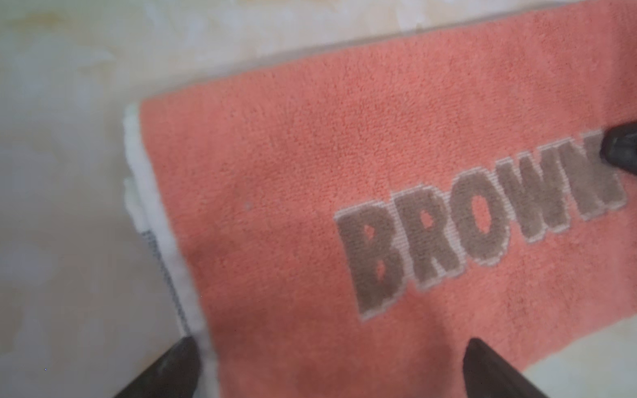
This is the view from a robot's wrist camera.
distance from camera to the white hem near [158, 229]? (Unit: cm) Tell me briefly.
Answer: The white hem near [158, 229] appears at a camera distance of 9.5 cm.
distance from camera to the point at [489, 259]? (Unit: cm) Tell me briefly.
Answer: The point at [489, 259] appears at a camera distance of 11.4 cm.
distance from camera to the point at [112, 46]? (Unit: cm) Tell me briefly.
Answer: The point at [112, 46] appears at a camera distance of 11.0 cm.
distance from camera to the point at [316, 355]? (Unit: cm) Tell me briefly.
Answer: The point at [316, 355] appears at a camera distance of 10.0 cm.
